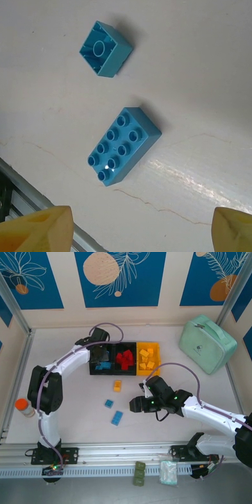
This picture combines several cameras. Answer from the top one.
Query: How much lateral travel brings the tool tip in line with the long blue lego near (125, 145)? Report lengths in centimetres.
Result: Left: 1.3 cm.
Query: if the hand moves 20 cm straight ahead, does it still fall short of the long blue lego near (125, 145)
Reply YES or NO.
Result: NO.
